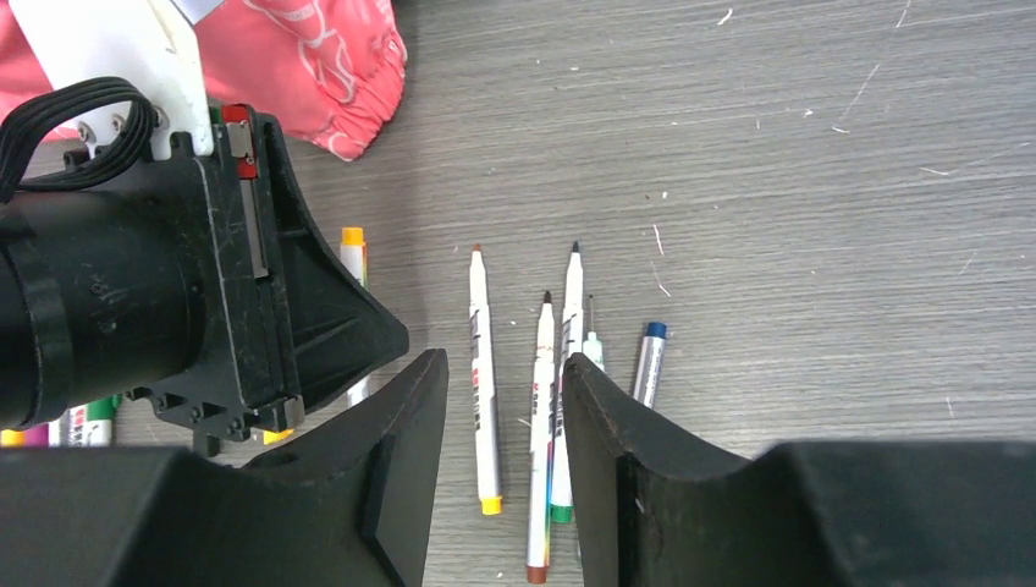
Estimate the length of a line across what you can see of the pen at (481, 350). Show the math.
Actual size ≈ 13.1 cm
Edge pixels: (476, 245), (490, 513)
Apparent size = √((490 − 476)² + (513 − 245)²) = 268 px
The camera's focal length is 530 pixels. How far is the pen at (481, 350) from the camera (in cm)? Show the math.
Depth = focal length × actual size / apparent size = 530 × 13.1 / 268 = 25.9 cm
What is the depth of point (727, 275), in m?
0.260
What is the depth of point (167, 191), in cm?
14.4
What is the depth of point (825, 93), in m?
0.274
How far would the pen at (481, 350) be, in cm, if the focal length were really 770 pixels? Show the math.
Depth = focal length × actual size / apparent size = 770 × 13.1 / 268 = 37.6 cm
